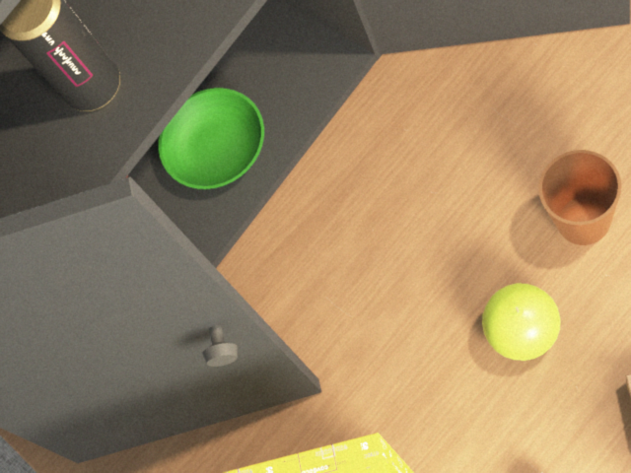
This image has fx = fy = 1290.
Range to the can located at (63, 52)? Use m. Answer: Depth: 1.02 m.
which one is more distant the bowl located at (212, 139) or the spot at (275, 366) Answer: It would be the bowl located at (212, 139).
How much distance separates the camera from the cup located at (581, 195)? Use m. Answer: I'd estimate 1.25 m.
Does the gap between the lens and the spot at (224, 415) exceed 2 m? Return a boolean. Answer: False
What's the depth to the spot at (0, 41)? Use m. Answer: I'd estimate 1.15 m.
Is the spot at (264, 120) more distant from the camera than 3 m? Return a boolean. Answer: False
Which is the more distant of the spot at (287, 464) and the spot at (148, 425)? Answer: The spot at (148, 425) is deeper.
